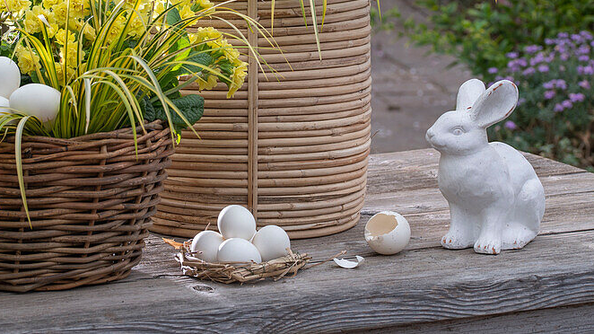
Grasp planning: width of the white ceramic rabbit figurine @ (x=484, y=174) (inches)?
That'd be about 4.7in.
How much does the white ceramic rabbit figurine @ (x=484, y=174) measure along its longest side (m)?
Around 0.226m, longest side.
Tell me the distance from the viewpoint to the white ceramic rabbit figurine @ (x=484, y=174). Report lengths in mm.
Depth: 1834mm.
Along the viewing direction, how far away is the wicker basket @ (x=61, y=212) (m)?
I'd say 1.698m.
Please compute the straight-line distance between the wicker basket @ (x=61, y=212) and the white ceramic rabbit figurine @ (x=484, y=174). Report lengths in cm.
Estimated: 55.5cm.
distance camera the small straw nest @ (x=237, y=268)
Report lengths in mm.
About 1773mm from the camera.
